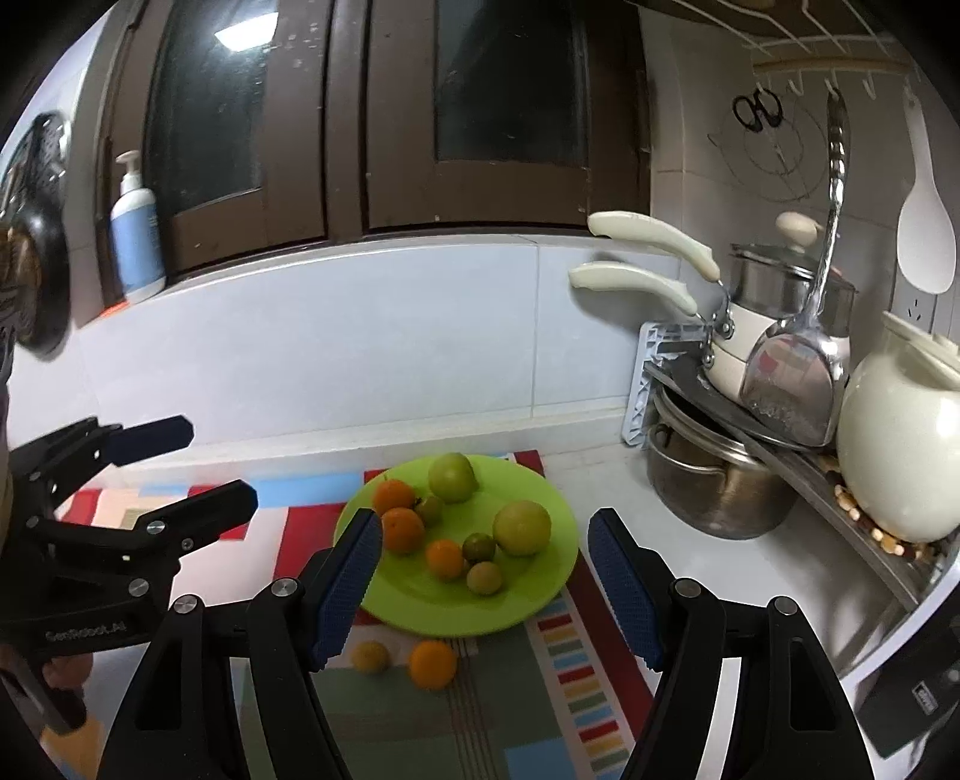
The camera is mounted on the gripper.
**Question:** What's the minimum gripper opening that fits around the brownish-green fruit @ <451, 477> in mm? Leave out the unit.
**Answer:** 47

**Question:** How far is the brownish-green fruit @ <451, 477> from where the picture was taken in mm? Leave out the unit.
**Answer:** 353

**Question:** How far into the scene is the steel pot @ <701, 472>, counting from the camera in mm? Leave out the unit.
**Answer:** 276

